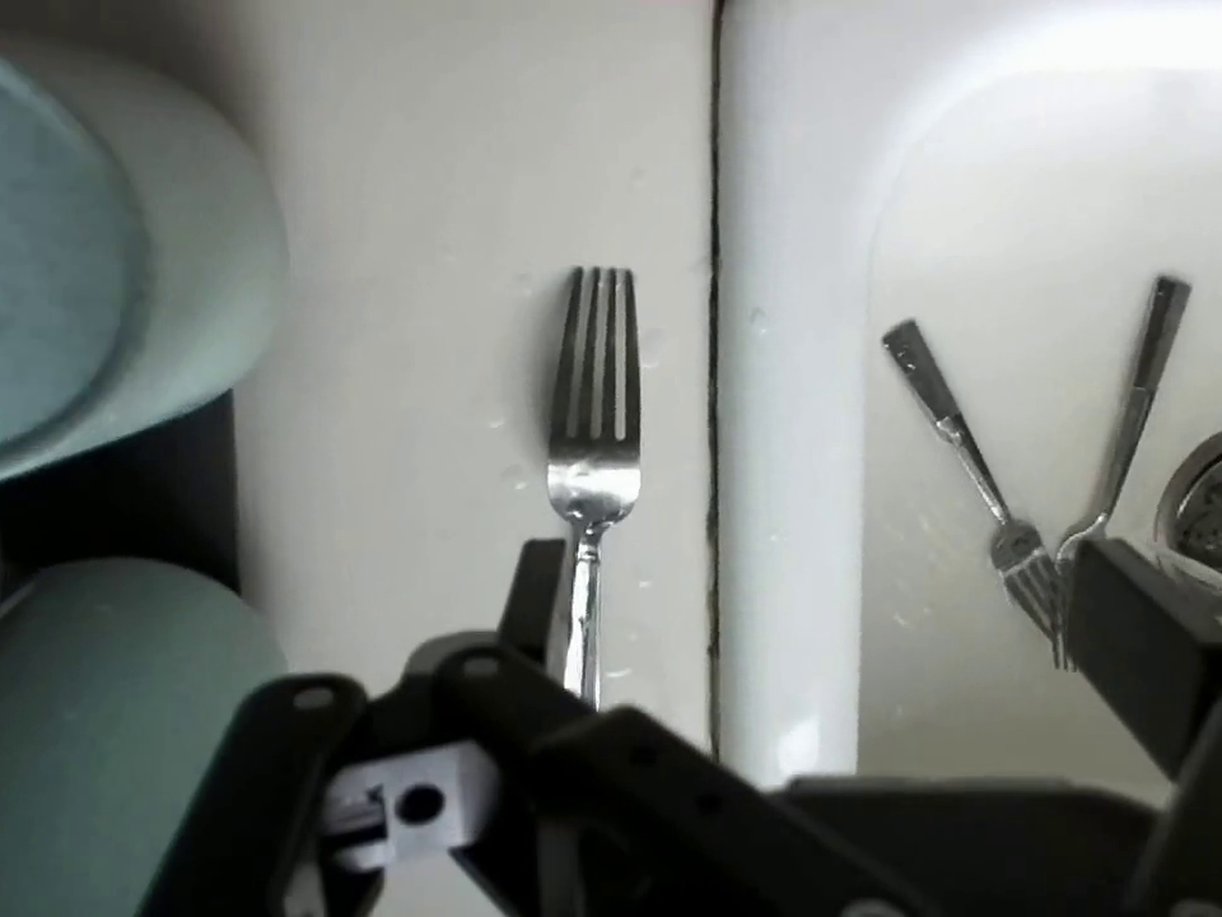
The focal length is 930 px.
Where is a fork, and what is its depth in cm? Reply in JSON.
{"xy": [596, 383], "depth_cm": 26.8}
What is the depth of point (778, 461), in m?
0.272
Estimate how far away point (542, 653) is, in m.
0.125
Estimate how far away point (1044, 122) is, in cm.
43.9
